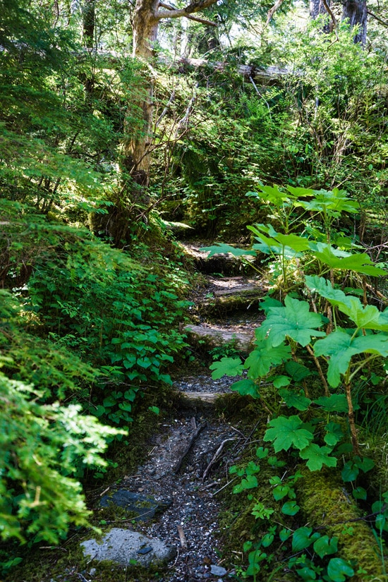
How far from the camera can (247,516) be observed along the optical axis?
2.36 m

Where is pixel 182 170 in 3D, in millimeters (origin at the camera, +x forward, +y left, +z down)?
(7367, 228, -2363)

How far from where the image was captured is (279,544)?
2.12 metres

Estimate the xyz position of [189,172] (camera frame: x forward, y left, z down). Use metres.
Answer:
(7.24, 0.09, -2.28)

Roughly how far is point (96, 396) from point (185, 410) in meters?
0.83

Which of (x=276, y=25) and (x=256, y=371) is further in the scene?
(x=276, y=25)

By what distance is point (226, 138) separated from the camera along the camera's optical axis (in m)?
6.12

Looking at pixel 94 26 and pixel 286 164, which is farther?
pixel 286 164

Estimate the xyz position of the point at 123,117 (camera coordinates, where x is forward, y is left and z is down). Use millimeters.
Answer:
(4777, 901, -2204)

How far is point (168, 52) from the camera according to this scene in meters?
5.16

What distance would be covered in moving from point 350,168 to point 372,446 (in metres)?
4.24

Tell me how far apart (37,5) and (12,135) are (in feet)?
12.5

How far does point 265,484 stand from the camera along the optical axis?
2.47m

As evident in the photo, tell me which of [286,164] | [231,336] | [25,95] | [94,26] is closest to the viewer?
[25,95]

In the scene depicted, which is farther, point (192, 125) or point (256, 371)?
point (192, 125)

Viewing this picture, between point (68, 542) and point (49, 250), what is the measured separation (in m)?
1.82

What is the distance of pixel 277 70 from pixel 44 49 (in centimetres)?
589

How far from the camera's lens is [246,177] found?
6.13 metres

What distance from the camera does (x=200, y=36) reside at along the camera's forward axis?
31.9ft

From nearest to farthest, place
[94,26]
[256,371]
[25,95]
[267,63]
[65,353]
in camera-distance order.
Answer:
[65,353] < [256,371] < [25,95] < [94,26] < [267,63]

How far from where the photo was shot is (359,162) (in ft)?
18.0

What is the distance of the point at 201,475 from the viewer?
2875 mm

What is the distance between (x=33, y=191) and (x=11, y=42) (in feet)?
3.81
